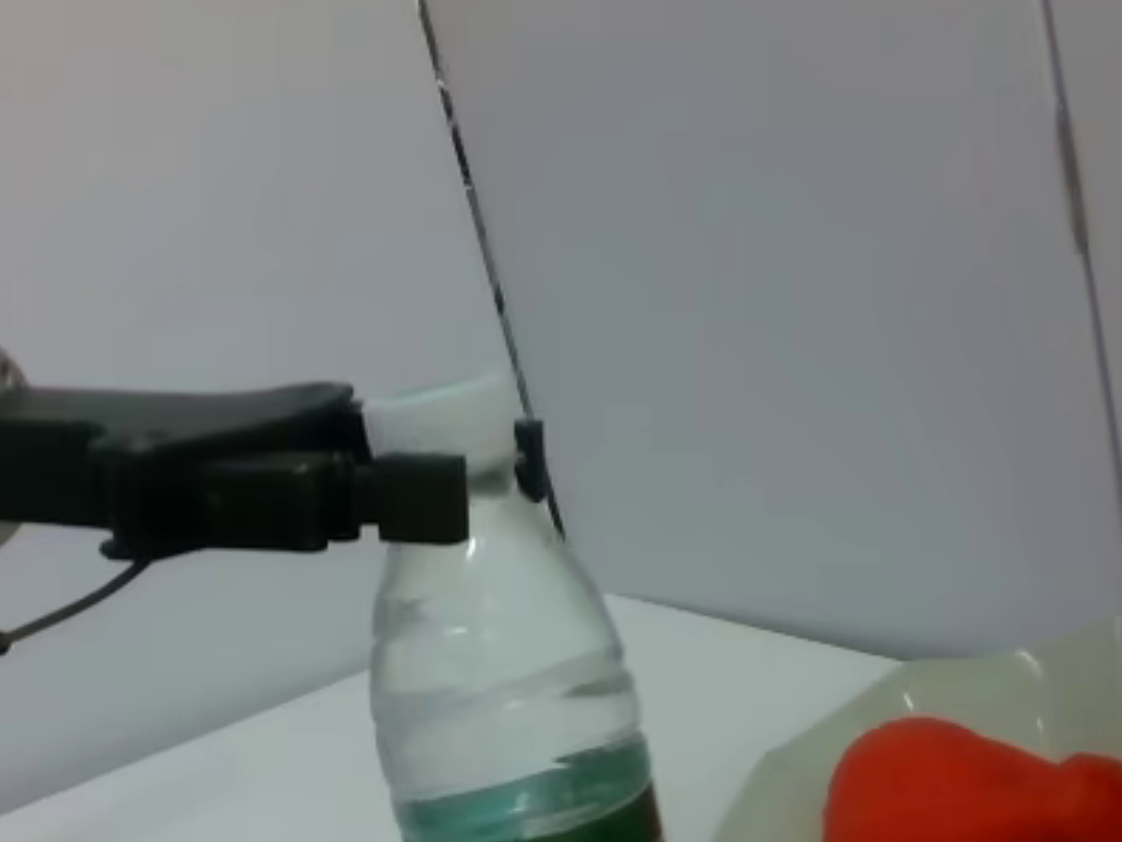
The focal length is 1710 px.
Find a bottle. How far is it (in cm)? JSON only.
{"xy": [510, 744], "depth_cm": 39.7}
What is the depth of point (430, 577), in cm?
39.6
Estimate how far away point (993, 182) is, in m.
0.600
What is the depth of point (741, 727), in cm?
70.5
